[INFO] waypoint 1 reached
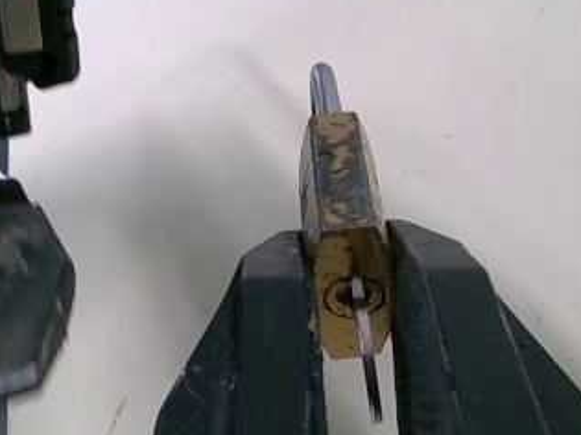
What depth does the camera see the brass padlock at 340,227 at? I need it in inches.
In this image, the depth of the brass padlock at 340,227 is roughly 3.5 inches.
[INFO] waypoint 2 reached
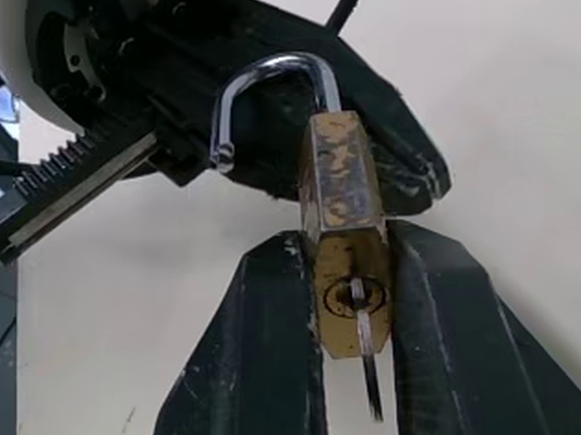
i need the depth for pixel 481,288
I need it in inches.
The range from the camera to pixel 481,288 is 3.1 inches.
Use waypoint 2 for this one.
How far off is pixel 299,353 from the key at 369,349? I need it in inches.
The segment joining the key at 369,349 and pixel 299,353 has a length of 1.0 inches.
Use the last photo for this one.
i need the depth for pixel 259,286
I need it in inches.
From the lens, pixel 259,286 is about 3.1 inches away.
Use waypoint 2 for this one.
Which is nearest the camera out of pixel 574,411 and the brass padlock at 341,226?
In the depth comparison of pixel 574,411 and the brass padlock at 341,226, the closer one is pixel 574,411.
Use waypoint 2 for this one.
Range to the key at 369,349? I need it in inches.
The distance from the camera to the key at 369,349 comes out to 3.7 inches.
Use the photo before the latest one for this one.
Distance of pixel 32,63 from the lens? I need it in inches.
Judging by eye, pixel 32,63 is 5.5 inches from the camera.
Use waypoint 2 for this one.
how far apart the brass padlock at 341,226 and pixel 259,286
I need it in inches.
A string stretched from the brass padlock at 341,226 to pixel 259,286 would measure 0.6 inches.
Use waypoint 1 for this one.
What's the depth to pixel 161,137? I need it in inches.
The scene depth at pixel 161,137 is 12.5 inches.
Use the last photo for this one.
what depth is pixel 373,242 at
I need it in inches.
The z-distance from the camera to pixel 373,242 is 3.5 inches.
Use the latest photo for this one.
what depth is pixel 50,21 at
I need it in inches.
The range from the camera to pixel 50,21 is 5.9 inches.
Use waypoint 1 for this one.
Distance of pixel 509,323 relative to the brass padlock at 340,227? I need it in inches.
The direct distance between the brass padlock at 340,227 and pixel 509,323 works out to 0.9 inches.
